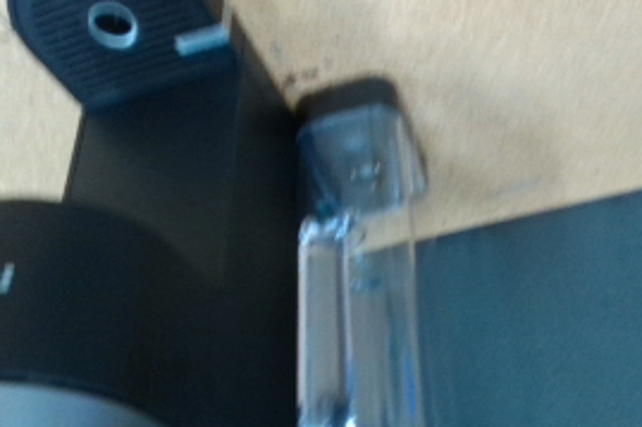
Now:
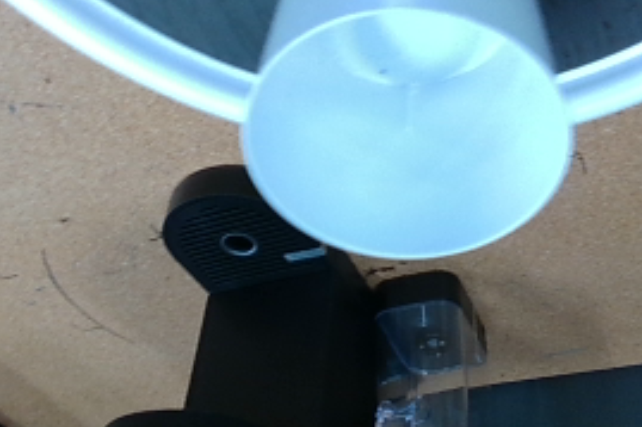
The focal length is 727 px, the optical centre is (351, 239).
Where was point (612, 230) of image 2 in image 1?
[580, 2]
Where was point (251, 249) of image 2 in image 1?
[131, 31]
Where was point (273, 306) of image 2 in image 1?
[165, 111]
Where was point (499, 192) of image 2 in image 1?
out of view
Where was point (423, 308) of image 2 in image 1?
[354, 123]
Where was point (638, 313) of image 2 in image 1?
[601, 126]
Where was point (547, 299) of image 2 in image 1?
[499, 111]
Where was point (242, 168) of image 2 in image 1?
out of view
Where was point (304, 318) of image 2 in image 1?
[205, 119]
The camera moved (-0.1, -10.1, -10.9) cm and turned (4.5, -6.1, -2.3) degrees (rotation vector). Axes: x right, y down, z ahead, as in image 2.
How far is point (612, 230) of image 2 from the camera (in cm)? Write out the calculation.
Match in image 1: (580, 2)
Lens distortion: small
Without the rotation = (580, 2) rotated by (-4.5, 6.1, 2.3) degrees = (671, 67)
Shift in y = 67 - 230 = -163 px
Pixels from centre = 67 - 239 = -172 px
Depth = (focal length × move down - pixels from centre × move ahead) / shift = (727 × (-10.1) - (-172) × (-10.9)) / (-163) = (-7342.7 - 1874.8) / (-163) = -9217.5 / (-163) = 56.5 cm
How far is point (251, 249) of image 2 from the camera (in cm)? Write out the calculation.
Match in image 1: (131, 31)
Lens distortion: small
Without the rotation = (131, 31) rotated by (-4.5, 6.1, 2.3) degrees = (223, 89)
Shift in y = 89 - 249 = -160 px
Pixels from centre = 89 - 239 = -150 px
Depth = (focal length × move down - pixels from centre × move ahead) / shift = (727 × (-10.1) - (-150) × (-10.9)) / (-160) = (-7342.7 - 1635) / (-160) = -8977.7 / (-160) = 56.1 cm
